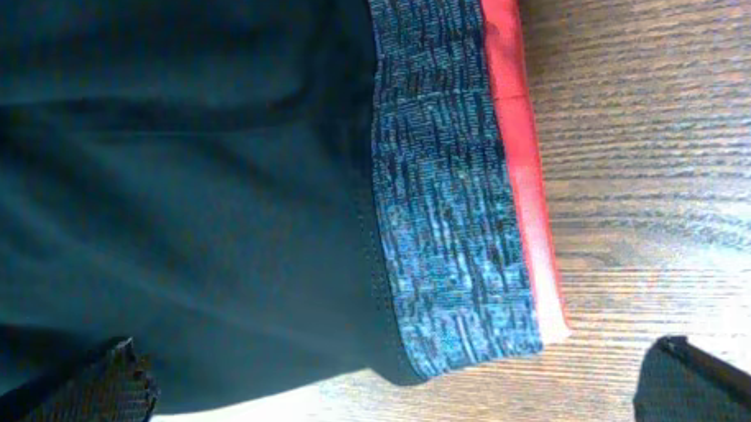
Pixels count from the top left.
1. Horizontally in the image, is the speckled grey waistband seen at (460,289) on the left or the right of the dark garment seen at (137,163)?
right
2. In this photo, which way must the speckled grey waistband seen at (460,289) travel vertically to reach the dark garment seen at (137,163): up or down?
up
